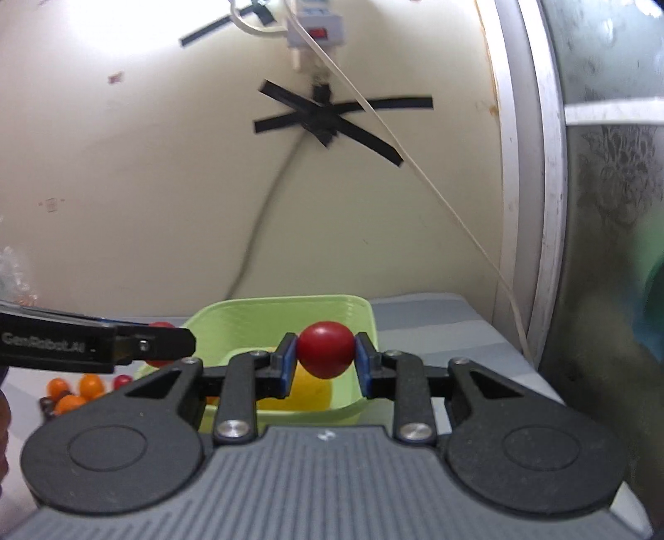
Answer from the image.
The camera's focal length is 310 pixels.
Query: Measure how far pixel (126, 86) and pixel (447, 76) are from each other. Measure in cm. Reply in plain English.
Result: Somewhere around 47.9 cm.
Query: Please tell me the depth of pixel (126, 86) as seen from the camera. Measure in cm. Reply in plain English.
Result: 34.8 cm from the camera.
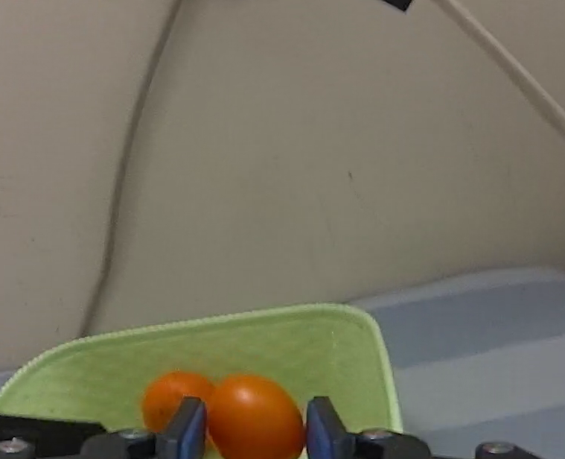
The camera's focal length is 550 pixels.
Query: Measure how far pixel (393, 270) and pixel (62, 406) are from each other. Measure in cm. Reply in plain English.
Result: Somewhere around 23.0 cm.
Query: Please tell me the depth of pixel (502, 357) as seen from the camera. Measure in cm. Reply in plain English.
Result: 27.0 cm from the camera.
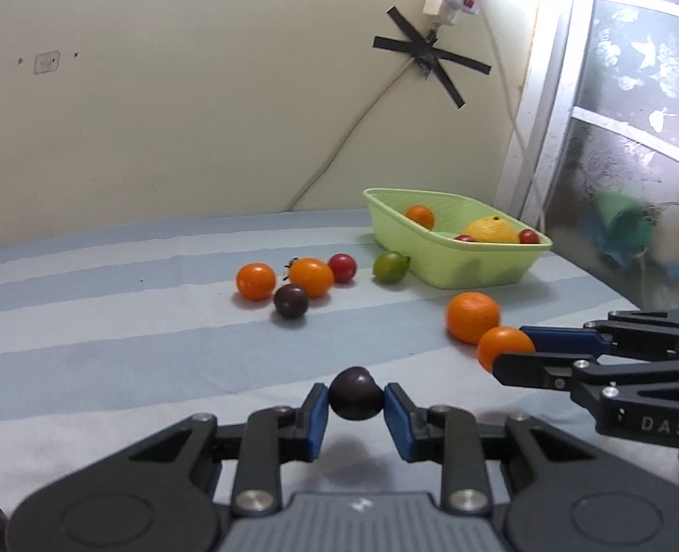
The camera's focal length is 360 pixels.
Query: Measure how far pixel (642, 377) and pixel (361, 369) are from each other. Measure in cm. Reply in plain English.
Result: Somewhere around 12.8 cm.
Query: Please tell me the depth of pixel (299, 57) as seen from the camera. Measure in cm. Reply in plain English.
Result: 40.4 cm from the camera.
